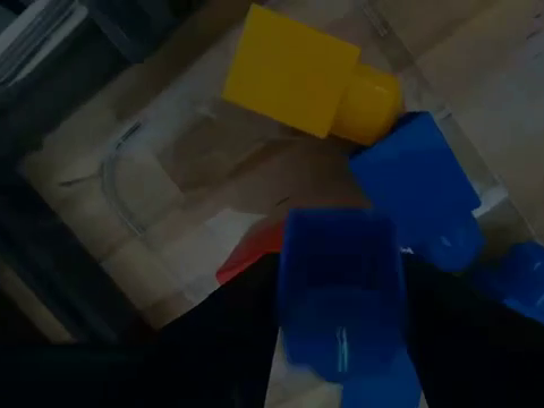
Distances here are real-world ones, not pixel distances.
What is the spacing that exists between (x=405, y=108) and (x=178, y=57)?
0.321 feet

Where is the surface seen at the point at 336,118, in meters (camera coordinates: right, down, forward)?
(0.022, -0.029, 0.123)

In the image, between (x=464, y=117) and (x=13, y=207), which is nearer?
(x=464, y=117)

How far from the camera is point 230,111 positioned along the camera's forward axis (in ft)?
0.531

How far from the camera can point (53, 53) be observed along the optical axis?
15.2cm

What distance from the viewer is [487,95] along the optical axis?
0.464ft

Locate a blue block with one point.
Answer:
(339, 298)

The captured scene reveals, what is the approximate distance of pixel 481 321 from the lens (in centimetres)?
6.2

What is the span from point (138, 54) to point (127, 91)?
0.092 feet

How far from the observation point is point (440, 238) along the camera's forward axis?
12.6 cm

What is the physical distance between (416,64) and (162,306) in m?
0.166

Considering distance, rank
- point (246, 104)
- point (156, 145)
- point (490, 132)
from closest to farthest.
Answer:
point (246, 104) → point (490, 132) → point (156, 145)

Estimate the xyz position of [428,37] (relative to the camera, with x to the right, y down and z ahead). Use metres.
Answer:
(0.063, -0.066, 0.140)

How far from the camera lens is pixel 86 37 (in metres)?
0.149

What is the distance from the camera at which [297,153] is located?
16.1 cm

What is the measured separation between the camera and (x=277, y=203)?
0.168m

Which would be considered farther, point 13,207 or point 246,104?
point 13,207

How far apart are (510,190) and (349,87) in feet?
0.294
